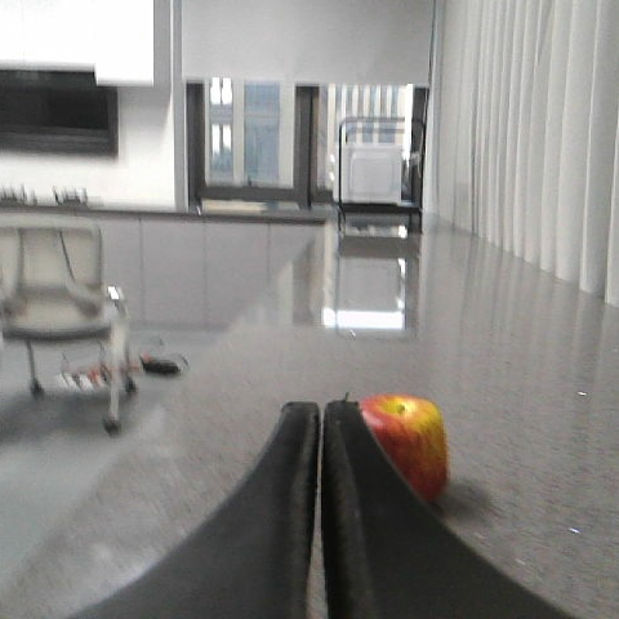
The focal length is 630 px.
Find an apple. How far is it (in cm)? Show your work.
Pixel: (406, 426)
Endpoints: (387, 393), (446, 482)
Size in the image = √((446 − 387)² + (482 − 393)²) = 107 px
True size ≈ 7.2 cm
Distance = focal length × true size ÷ size in the image = 630 × 7.2 ÷ 107 = 42.4 cm
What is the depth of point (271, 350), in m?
0.82
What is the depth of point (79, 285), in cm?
256.9
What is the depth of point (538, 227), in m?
1.74
